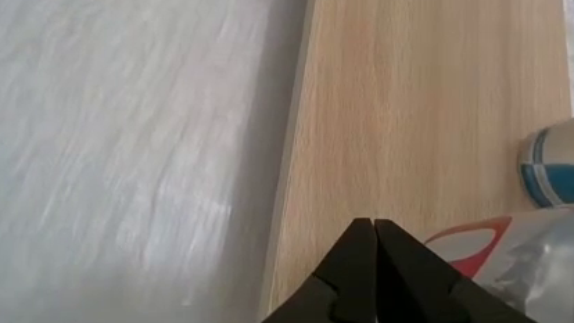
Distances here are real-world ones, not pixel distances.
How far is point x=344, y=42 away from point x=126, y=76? 110 millimeters.
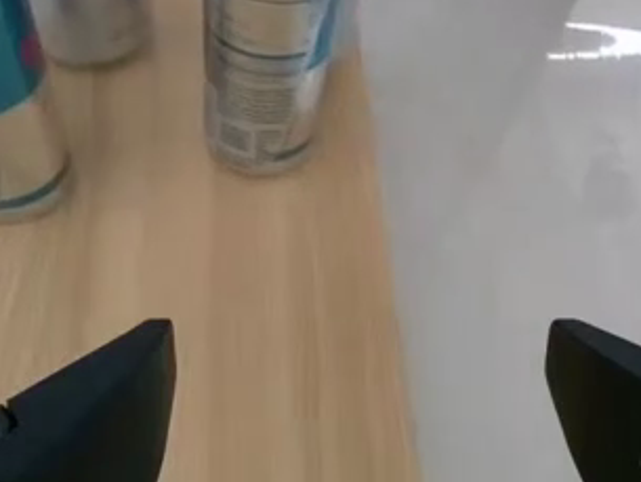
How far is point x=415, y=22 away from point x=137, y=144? 233 millimeters.
